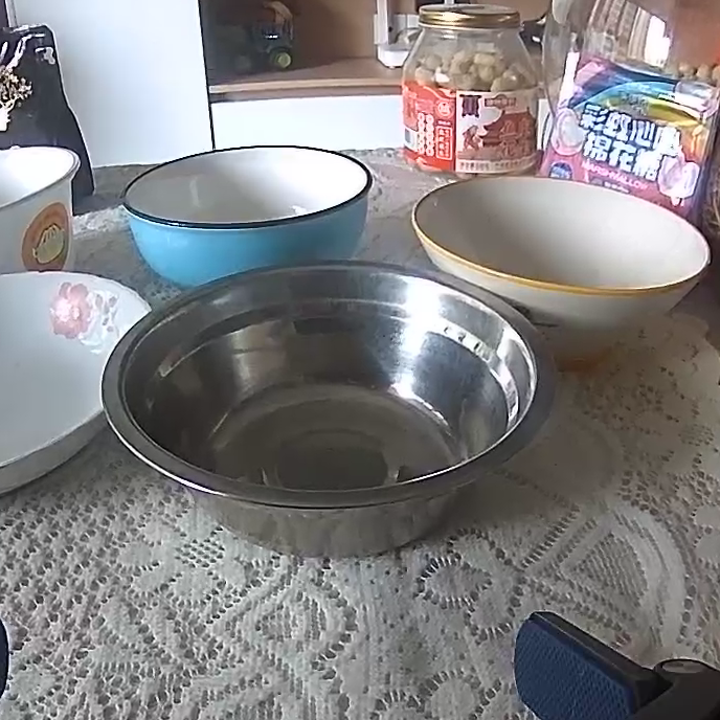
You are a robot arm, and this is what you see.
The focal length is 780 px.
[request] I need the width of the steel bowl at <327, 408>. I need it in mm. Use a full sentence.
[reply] The steel bowl at <327, 408> measures 158 millimetres across.
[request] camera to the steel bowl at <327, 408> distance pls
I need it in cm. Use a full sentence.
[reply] The steel bowl at <327, 408> lies at roughly 36.1 centimetres from the camera.
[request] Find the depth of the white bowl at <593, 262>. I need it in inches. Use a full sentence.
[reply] The depth of the white bowl at <593, 262> is 16.0 inches.
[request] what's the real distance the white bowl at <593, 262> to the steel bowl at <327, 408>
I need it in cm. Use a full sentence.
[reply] The direct distance between the white bowl at <593, 262> and the steel bowl at <327, 408> works out to 18.5 centimetres.
